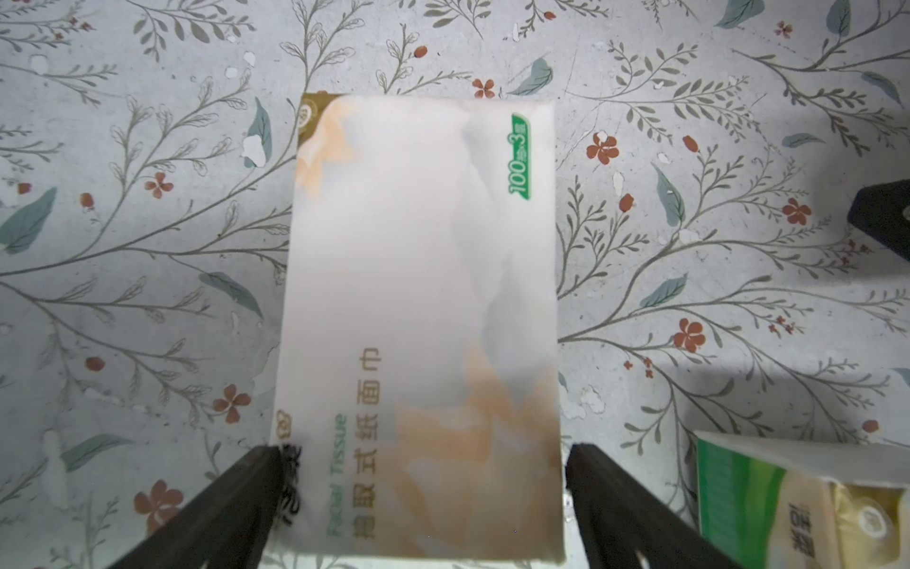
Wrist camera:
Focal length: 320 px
Move the jaws to point at the white tissue pack: how far each way? left by 0.003 m, up by 0.039 m
How far off are the gripper fingertips from the green tag? 0.093 m
Estimate depth: the white tissue pack. 0.094 m
